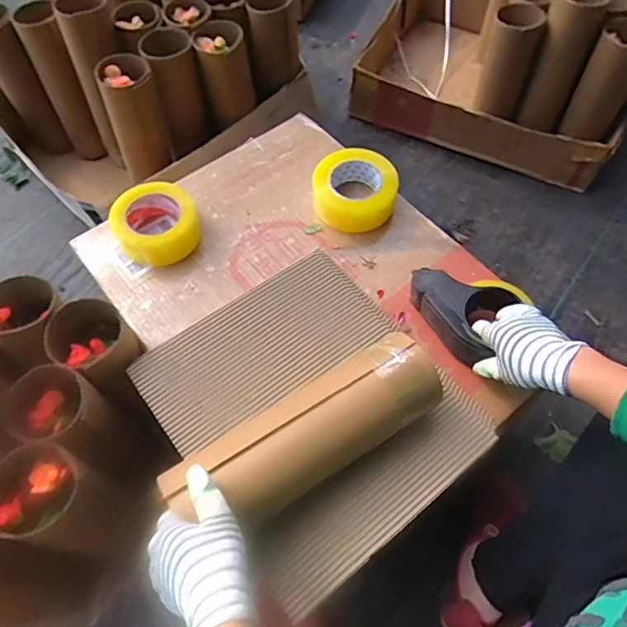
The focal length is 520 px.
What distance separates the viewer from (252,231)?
0.81 metres

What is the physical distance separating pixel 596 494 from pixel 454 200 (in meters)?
0.78

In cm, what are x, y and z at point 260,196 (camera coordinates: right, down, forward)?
(-8.7, -19.0, 84.0)

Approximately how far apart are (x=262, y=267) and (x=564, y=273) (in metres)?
0.68

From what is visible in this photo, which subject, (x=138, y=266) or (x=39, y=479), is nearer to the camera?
(x=39, y=479)

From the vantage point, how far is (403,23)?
60.50 inches

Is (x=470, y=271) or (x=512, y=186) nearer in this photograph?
(x=470, y=271)

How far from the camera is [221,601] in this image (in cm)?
38.4

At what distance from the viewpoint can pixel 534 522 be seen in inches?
30.33

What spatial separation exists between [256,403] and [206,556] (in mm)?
254

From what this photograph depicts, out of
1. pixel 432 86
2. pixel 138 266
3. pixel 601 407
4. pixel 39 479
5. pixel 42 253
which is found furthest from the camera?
pixel 432 86

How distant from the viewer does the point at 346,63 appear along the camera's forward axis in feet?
4.75

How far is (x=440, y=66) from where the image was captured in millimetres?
1520

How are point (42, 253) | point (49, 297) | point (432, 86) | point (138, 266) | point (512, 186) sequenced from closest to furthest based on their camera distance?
1. point (49, 297)
2. point (138, 266)
3. point (42, 253)
4. point (512, 186)
5. point (432, 86)

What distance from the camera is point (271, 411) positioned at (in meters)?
0.62

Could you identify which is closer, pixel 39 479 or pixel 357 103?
pixel 39 479

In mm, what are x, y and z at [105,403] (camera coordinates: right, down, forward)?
(-261, 113, 645)

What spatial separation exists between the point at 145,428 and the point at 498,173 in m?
1.02

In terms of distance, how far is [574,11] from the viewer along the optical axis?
3.263 feet

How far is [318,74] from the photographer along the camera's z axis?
1.39m

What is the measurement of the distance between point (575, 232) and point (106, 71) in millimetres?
1004

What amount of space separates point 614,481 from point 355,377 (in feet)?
1.44

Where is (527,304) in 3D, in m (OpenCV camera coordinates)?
(0.266, -0.012, 0.641)
